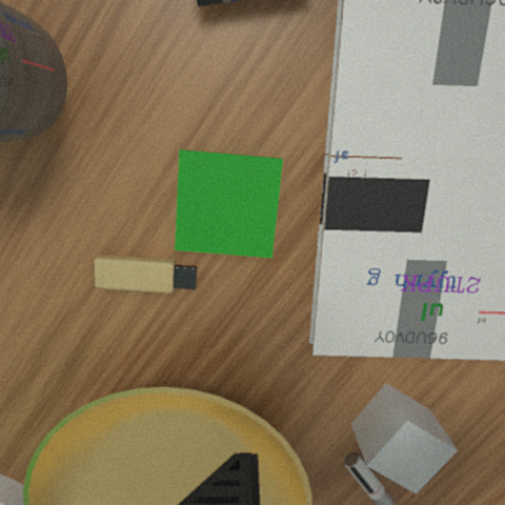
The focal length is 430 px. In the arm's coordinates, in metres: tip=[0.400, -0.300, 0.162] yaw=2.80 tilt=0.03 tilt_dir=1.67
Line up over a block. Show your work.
Block: pixel (402, 439)
Spot straight below the gripper: (325, 305)
Offset right in the image ≈ 0.039 m
Offset up in the image ≈ -0.067 m
Image right, in the arm's axes = (cos(yaw), sin(yaw)) = (cos(2.80), sin(2.80)) = (-0.942, 0.335)
Image up, in the arm's axes = (-sin(yaw), cos(yaw)) = (-0.335, -0.942)
Move = offset right × image right + offset up × image up = 0.039 × (-0.942, 0.335) + (-0.067) × (-0.335, -0.942) = (-0.014, 0.076) m
New position = tip + move = (0.400, -0.300) + (-0.014, 0.076) = (0.386, -0.224) m
Length of the move = √((-0.014)² + 0.076²) = 0.077 m
Lined up before moving (within 0.02 m)? 0.077 ≥ 0.02, so no
